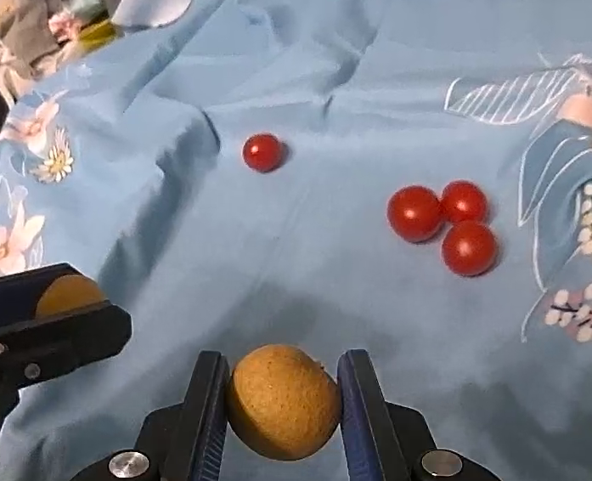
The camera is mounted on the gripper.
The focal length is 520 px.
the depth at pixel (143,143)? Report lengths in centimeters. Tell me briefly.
From the lens, pixel (143,143) is about 40.4 cm away.
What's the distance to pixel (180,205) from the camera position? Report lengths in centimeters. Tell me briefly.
The depth of pixel (180,205) is 37.0 cm.
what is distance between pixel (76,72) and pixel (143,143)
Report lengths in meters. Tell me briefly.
The direct distance between pixel (76,72) and pixel (143,143) works out to 0.300 m.
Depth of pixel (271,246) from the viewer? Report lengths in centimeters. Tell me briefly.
The depth of pixel (271,246) is 32.5 cm.
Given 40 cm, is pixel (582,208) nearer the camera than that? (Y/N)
Y.
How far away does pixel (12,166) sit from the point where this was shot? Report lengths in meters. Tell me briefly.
Pixel (12,166) appears at a camera distance of 0.468 m.
